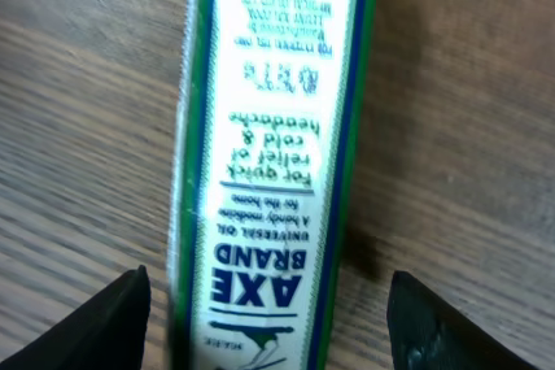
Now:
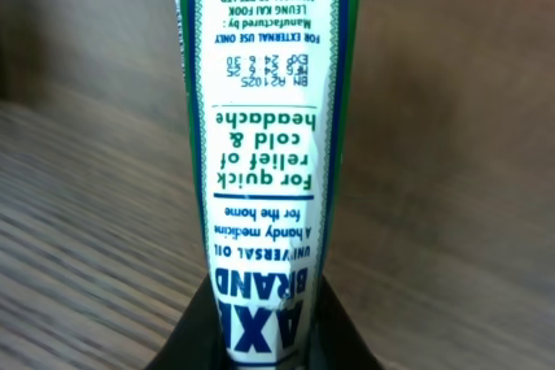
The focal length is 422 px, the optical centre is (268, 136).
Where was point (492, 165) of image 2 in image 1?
[549, 95]
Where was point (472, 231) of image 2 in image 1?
[517, 182]
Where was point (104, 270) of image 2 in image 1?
[56, 240]
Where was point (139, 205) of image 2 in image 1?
[90, 161]
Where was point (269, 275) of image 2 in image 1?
moved
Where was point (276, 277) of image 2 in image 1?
moved
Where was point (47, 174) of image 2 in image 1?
out of view
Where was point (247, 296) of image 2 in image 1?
moved
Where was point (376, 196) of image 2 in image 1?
[393, 141]
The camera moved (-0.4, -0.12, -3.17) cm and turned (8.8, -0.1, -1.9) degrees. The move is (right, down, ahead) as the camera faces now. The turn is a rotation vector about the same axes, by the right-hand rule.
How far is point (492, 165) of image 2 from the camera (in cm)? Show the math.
In image 1: (549, 95)
Lens distortion: small
Without the rotation = (549, 95) rotated by (-8.8, 0.1, 1.9) degrees = (550, 169)
Disparity in x = 550 − 492 = 58 px
Pixels from centre = 550 − 268 = 282 px
Depth = (focal length × move right − pixels from centre × move ahead) / disparity = (422 × (-0.4) − 282 × (-3.17)) / 58 = (-168.8 − (-893.94)) / 58 = 725.14 / 58 = 12.5 cm
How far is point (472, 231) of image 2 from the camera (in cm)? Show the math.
In image 1: (517, 182)
Lens distortion: small
Without the rotation = (517, 182) rotated by (-8.8, 0.1, 1.9) degrees = (523, 258)
Disparity in x = 523 − 472 = 51 px
Pixels from centre = 523 − 268 = 255 px
Depth = (focal length × move right − pixels from centre × move ahead) / disparity = (422 × (-0.4) − 255 × (-3.17)) / 51 = (-168.8 − (-808.35)) / 51 = 639.55 / 51 = 12.5 cm
